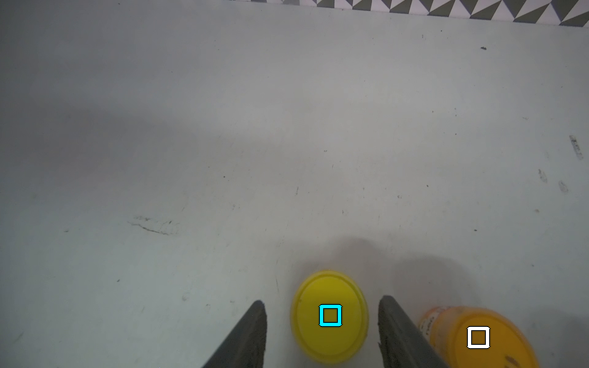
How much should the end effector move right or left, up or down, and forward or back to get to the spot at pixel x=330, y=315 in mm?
right by 5; down by 1; back by 1
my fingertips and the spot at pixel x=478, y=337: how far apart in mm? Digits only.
68
